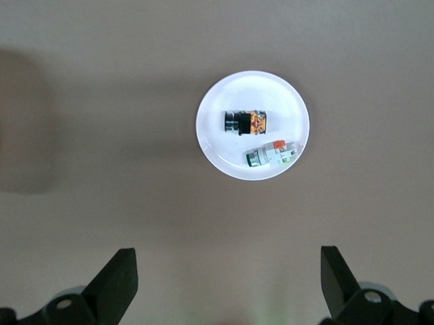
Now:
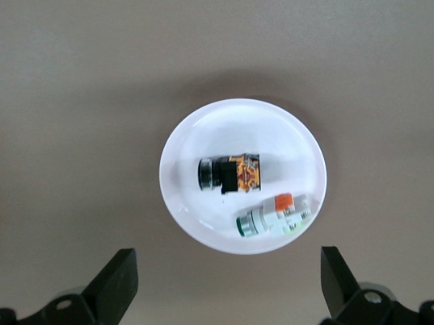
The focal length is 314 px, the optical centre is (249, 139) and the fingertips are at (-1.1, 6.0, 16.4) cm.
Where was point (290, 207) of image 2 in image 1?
[284, 147]
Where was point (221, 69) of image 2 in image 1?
[244, 51]
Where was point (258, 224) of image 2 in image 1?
[261, 158]
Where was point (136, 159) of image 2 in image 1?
[179, 109]
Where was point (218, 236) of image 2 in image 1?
[232, 167]
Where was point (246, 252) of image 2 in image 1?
[251, 179]
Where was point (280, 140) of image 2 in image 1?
[280, 103]
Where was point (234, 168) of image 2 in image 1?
[249, 117]
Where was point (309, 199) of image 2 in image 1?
[296, 144]
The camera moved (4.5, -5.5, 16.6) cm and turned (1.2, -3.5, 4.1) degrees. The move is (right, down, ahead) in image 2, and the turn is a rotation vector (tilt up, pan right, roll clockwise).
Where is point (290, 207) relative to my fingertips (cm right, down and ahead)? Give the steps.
Same point in image 1: (284, 147)
Lens distortion: small
Without the rotation = (284, 147) rotated by (-1.2, 3.5, -4.1) degrees = (304, 150)
Disparity in y = 150 - 207 = -57 px
Pixels from centre = 150 - 139 = 11 px
Depth = (focal length * move down - pixels from centre * move ahead) / disparity = (314 * (-5.5) - 11 * 16.6) / (-57) = (-1727 - 182.6) / (-57) = -1909.6 / (-57) = 33.5 cm
Right of the camera = (x - centre x) * depth / focal length = (290 - 249) * 33.5 / 314 = 4.4 cm
Down from the camera = (y - centre y) * depth / focal length = (207 - 139) * 33.5 / 314 = 7.3 cm
Offset = (right, down, depth) - fingertips = (4.4, 7.3, 33.5) - (-1.1, 6.0, 16.4) = (5.5, 1.3, 17.1) cm
If I closed now, would that point be between the fingertips? no
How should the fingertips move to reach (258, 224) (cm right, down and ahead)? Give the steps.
Same point in image 1: (261, 158)
Lens distortion: small
Without the rotation = (261, 158) rotated by (-1.2, 3.5, -4.1) degrees = (282, 163)
Disparity in y = 163 - 224 = -61 px
Pixels from centre = 163 - 139 = 24 px
Depth = (focal length * move down - pixels from centre * move ahead) / disparity = (314 * (-5.5) - 24 * 16.6) / (-61) = (-1727 - 398.4) / (-61) = -2125.4 / (-61) = 34.8 cm
Right of the camera: about 1.0 cm
Down from the camera: about 9.6 cm
Offset = (right, down, depth) - fingertips = (1.0, 9.6, 34.8) - (-1.1, 6.0, 16.4) = (2.1, 3.6, 18.4) cm
If I closed now, would that point be between the fingertips? no
